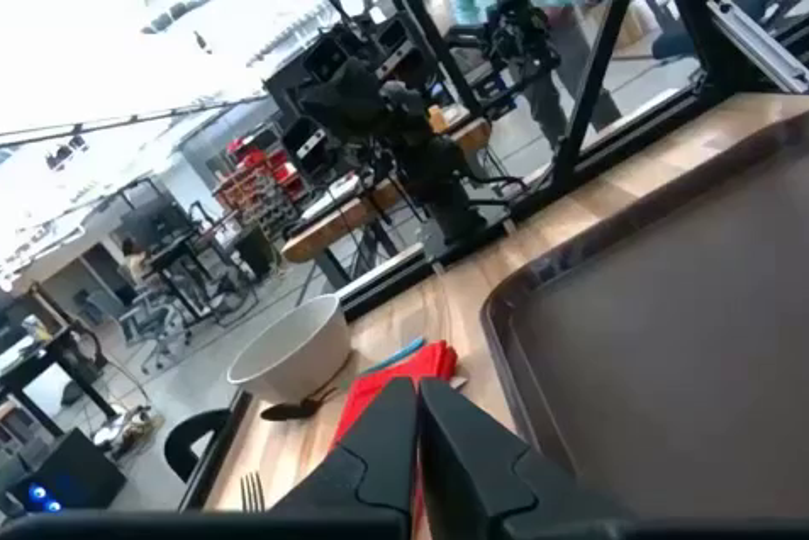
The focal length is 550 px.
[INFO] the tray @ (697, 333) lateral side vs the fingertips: right
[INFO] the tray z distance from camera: 354 millimeters
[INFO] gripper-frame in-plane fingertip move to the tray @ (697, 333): 200 millimeters right; 79 millimeters down
